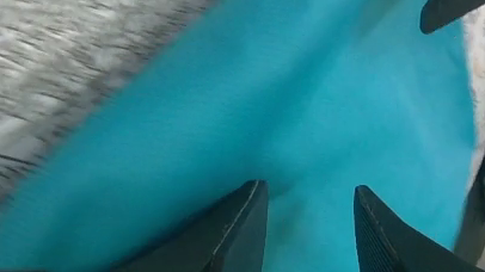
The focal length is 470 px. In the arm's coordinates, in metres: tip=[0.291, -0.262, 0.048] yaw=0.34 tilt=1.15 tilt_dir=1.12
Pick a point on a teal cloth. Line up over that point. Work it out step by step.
Teal cloth: pixel (308, 86)
Going straight down, the gripper lands at: (275, 186)
Error right in the image: about 0.014 m
Error up in the image: about 0.032 m
Image right, in the arm's axes = (cos(yaw), sin(yaw)) = (cos(0.34), sin(0.34)) = (0.943, 0.333)
Image up, in the arm's axes = (-sin(yaw), cos(yaw)) = (-0.333, 0.943)
Move = error right * image right + error up * image up = 0.014 * (0.943, 0.333) + 0.032 * (-0.333, 0.943) = (0.003, 0.035) m
Goal = tip + move = (0.291, -0.262) + (0.003, 0.035) = (0.294, -0.227) m
Length of the move = sqrt(0.003^2 + 0.035^2) = 0.035 m
Lined up before moving (within 0.02 m)? 0.035 >= 0.02, so no
